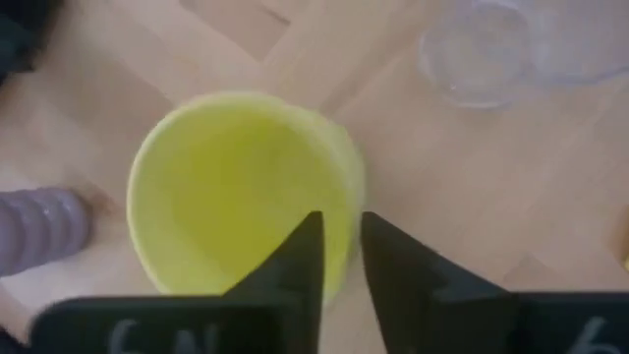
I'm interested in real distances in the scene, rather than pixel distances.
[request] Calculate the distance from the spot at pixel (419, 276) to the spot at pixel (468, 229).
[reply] 15.1 cm
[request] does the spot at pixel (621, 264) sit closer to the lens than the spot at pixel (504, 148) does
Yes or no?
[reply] no
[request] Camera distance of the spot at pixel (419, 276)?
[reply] 6.4 cm
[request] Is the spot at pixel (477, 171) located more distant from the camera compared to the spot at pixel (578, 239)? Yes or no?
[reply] no
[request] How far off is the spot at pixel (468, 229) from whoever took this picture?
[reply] 19.5 cm
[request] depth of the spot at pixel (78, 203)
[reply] 38.5 cm
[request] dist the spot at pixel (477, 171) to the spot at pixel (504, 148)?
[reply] 2.0 cm
